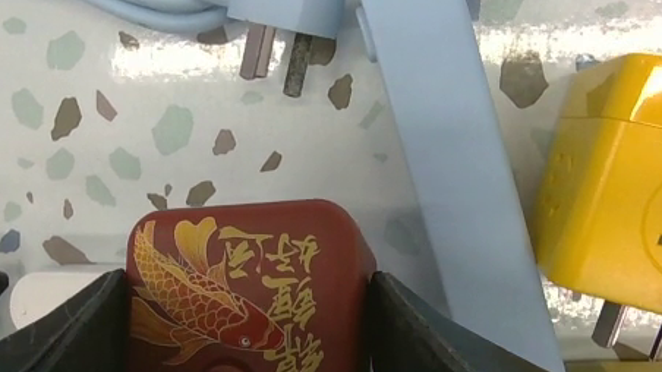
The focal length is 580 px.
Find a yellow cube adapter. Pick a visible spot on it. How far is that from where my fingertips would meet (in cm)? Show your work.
Where the fingertips would meet: at (249, 289), depth ≈ 14.9 cm
Yellow cube adapter: at (621, 217), depth ≈ 13.6 cm
Ahead = object depth - fingertip depth = 13.6 - 14.9 = -1.3 cm
Right of the fingertips ≈ 8.9 cm
Down from the fingertips ≈ -1.8 cm
Total distance = √(ahead² + right² + down²) = √((-1.3)² + 8.9² + (-1.8)²) = 9.2 cm
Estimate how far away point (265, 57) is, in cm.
19.1
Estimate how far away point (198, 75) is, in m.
0.22
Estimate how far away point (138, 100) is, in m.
0.23
